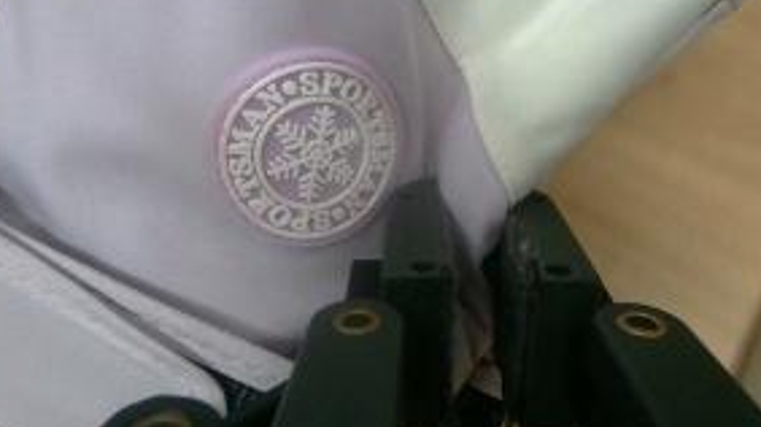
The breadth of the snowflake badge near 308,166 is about 2.6 centimetres.
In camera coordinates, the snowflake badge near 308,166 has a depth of 8.6 centimetres.
